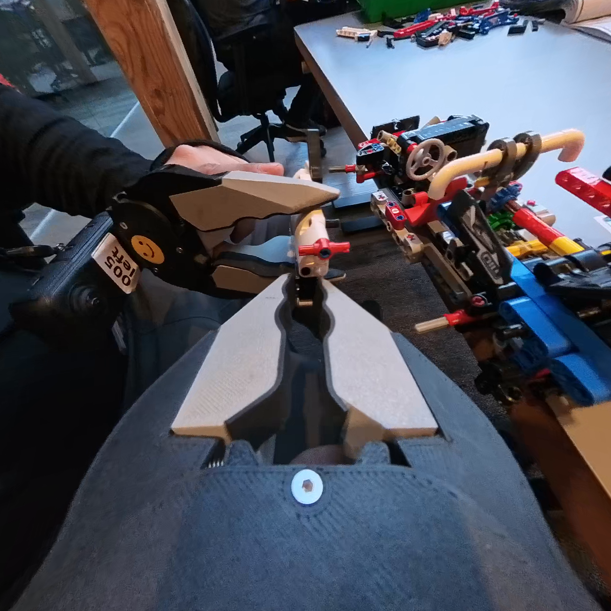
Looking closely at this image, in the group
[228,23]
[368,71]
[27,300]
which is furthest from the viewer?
[228,23]

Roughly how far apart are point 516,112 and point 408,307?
71.6 cm

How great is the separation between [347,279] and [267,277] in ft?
2.981

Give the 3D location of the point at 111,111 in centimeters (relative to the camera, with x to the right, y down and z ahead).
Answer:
(-226.5, -226.7, 308.8)

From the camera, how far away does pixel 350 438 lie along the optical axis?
72 mm

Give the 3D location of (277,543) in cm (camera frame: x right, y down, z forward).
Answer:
(-0.5, 3.9, 4.3)

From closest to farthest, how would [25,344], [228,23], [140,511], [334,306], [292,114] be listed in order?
[140,511]
[334,306]
[25,344]
[228,23]
[292,114]

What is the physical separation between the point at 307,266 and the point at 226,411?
3.26 inches

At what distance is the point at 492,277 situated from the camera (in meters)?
0.102

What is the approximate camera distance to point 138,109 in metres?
3.017

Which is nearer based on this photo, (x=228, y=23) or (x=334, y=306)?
(x=334, y=306)

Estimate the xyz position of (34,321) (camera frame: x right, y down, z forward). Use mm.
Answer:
(-141, 9, 137)

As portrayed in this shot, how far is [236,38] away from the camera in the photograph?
1079mm

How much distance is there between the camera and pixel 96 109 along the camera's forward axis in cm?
320.4

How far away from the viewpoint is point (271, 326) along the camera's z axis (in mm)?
97

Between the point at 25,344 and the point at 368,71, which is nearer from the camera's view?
the point at 25,344

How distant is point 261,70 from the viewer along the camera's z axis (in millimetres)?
1240

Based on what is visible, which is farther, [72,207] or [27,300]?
[72,207]

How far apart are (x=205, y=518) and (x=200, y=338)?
285mm

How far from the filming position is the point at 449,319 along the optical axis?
0.128 meters

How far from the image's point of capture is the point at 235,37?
1.072 metres

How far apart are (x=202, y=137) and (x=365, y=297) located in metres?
0.858

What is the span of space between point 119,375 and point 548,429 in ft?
0.986
